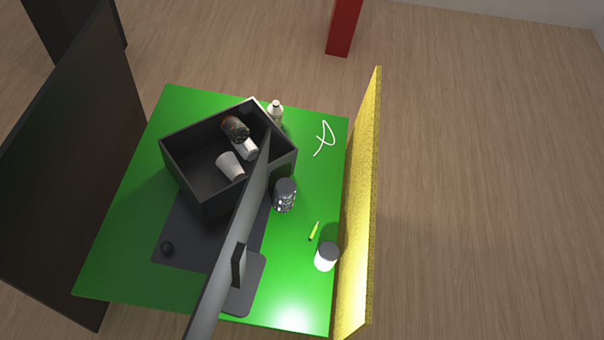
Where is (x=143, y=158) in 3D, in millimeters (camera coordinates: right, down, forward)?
(-615, -46, 1526)

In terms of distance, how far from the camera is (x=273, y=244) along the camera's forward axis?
4.616ft

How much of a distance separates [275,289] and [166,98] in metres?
0.943

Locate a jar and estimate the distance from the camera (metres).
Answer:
(284, 195), 1.357 metres

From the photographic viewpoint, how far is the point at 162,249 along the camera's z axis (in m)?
1.310

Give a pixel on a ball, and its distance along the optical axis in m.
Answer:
[166,247], 1.310 m

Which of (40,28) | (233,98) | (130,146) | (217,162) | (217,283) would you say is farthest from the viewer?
(40,28)

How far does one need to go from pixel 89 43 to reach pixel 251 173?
0.833 meters

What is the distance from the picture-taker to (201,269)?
1.326 meters

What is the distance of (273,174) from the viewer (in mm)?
1456

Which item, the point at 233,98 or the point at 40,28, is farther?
the point at 40,28

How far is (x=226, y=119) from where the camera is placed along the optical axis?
1.506 m

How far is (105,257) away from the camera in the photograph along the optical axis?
1308 millimetres

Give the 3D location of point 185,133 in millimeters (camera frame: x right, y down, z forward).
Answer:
(-428, -134, 1434)

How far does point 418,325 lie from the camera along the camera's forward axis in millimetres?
2108

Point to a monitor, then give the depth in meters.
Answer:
(234, 260), 1.073 meters

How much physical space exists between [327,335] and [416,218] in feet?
4.493

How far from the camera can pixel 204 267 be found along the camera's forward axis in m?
1.331

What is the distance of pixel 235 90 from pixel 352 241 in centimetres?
181.9

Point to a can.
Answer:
[326,256]

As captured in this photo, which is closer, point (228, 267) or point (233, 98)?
point (228, 267)
